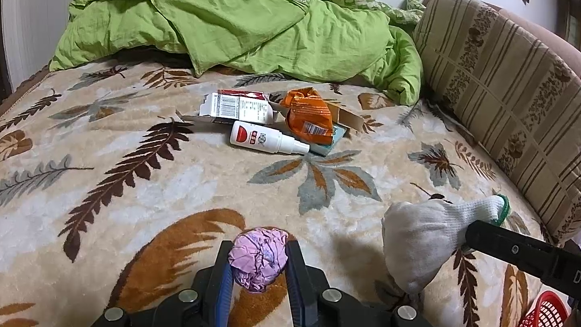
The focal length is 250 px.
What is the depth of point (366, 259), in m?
0.20
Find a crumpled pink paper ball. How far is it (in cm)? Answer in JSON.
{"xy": [258, 261], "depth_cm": 10.0}
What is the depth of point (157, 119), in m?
0.32
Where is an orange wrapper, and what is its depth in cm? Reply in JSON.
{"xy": [308, 114], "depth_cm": 28.5}
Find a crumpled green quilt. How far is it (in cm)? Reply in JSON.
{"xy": [229, 20], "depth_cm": 44.2}
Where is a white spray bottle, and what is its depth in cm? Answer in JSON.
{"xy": [267, 139], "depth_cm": 29.3}
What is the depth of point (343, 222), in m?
0.23
